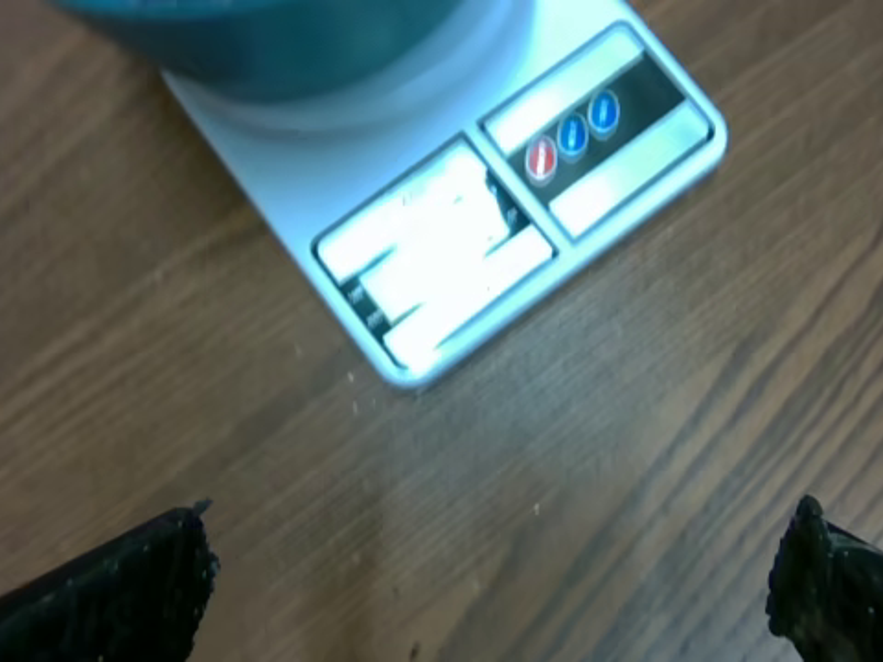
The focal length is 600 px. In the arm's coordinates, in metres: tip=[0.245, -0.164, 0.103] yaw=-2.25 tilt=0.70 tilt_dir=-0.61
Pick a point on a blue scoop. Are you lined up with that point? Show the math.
Blue scoop: at (265, 48)
Going straight down, the gripper lands at: (518, 510)
Gap right in the picture ≈ -0.063 m
Gap up in the picture ≈ 0.118 m
Picture right, in the arm's axes = (cos(yaw), sin(yaw)) = (cos(-2.25), sin(-2.25)) = (-0.628, -0.778)
Picture up, in the arm's axes = (-sin(yaw), cos(yaw)) = (0.778, -0.628)
Move = gap right × picture right + gap up × picture up = -0.063 × (-0.628, -0.778) + 0.118 × (0.778, -0.628) = (0.131, -0.025) m
Target = tip + move = (0.245, -0.164) + (0.131, -0.025) = (0.376, -0.189) m
Length of the move = √(0.131² + (-0.025)²) = 0.133 m
Lined up (within 0.02 m)? 0.133 ≥ 0.02, so no
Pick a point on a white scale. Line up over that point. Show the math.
White scale: at (446, 182)
Going straight down, the gripper lands at: (518, 510)
Gap right in the picture ≈ -0.025 m
Gap up in the picture ≈ 0.111 m
Picture right, in the arm's axes = (cos(yaw), sin(yaw)) = (cos(-2.25), sin(-2.25)) = (-0.628, -0.778)
Picture up, in the arm's axes = (-sin(yaw), cos(yaw)) = (0.778, -0.628)
Move = gap right × picture right + gap up × picture up = -0.025 × (-0.628, -0.778) + 0.111 × (0.778, -0.628) = (0.102, -0.050) m
Target = tip + move = (0.245, -0.164) + (0.102, -0.050) = (0.347, -0.214) m
Length of the move = √(0.102² + (-0.050)²) = 0.114 m
Lined up already (within 0.02 m)? 0.114 ≥ 0.02, so no
